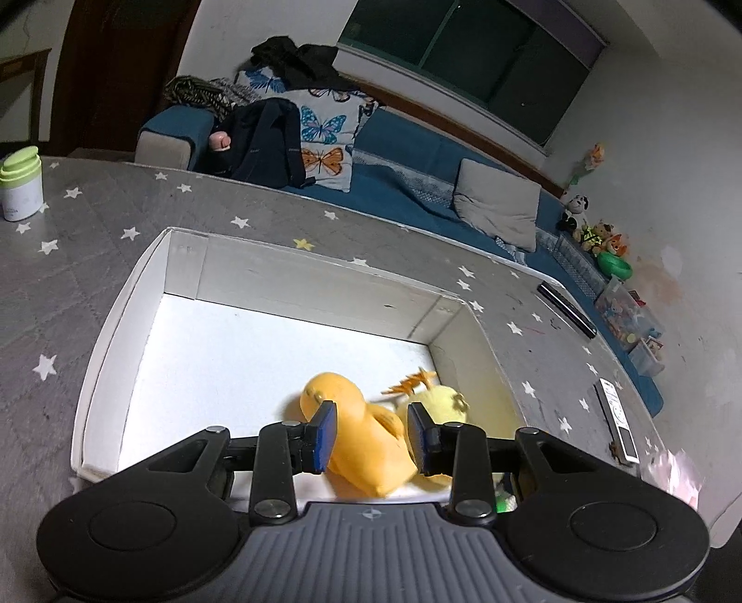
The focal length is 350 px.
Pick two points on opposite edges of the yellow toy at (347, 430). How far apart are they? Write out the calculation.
True size ≈ 8.8 cm
Endpoints: (300, 396), (411, 478)
Size in pixels = √((411 − 300)² + (478 − 396)²) = 138 px
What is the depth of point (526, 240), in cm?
194.6
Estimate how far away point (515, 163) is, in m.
2.251
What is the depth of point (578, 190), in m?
2.235
